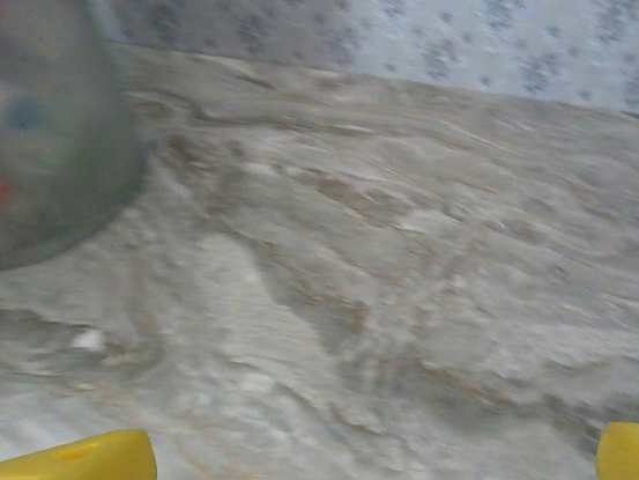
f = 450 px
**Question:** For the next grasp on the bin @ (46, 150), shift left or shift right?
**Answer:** Left.

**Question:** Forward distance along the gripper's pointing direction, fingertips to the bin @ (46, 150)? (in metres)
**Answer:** Approx. 0.263 m.

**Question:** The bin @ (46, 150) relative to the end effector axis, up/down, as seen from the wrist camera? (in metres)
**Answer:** Up by 0.017 m.

